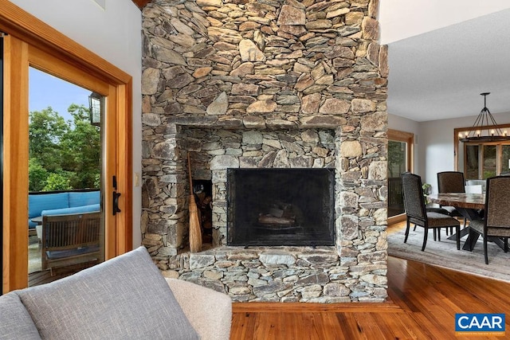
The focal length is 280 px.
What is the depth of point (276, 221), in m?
2.799
